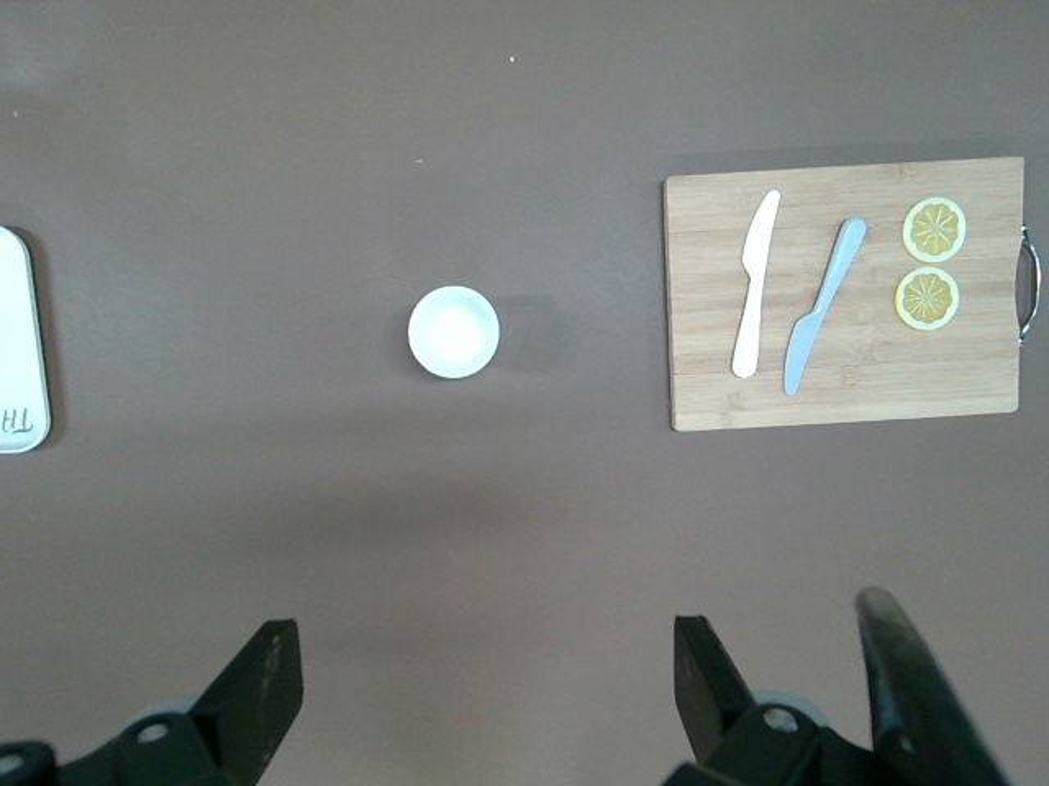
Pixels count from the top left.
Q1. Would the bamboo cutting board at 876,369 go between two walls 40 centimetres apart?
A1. Yep.

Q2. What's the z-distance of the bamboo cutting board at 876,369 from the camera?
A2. Approximately 60 centimetres.

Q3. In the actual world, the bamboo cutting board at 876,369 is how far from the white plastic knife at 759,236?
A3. Approximately 17 centimetres.

